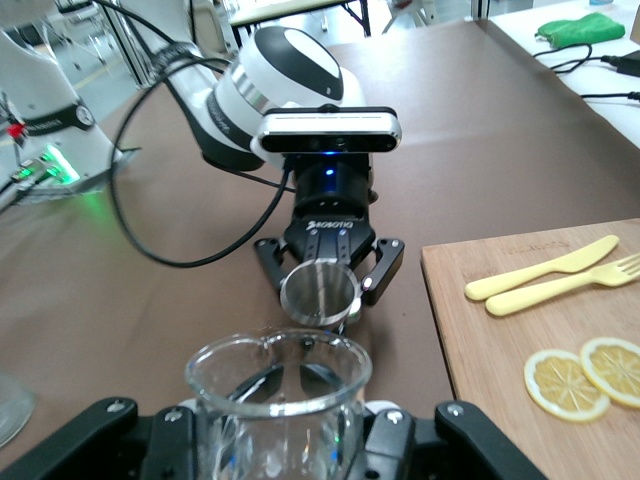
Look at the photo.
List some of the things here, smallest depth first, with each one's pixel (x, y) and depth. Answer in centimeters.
1. lemon slice: [612, 364], 30.2 cm
2. lemon slice: [555, 379], 30.3 cm
3. wooden cutting board: [486, 355], 33.4 cm
4. yellow fork: [620, 272], 36.5 cm
5. yellow knife: [573, 262], 38.5 cm
6. green cloth: [595, 27], 88.0 cm

